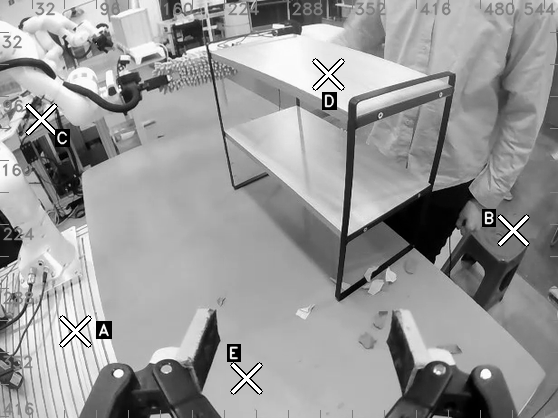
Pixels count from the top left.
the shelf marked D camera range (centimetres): 43.2
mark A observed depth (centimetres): 67.0
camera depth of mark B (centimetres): 110.7
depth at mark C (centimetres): 174.7
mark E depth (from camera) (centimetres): 45.6
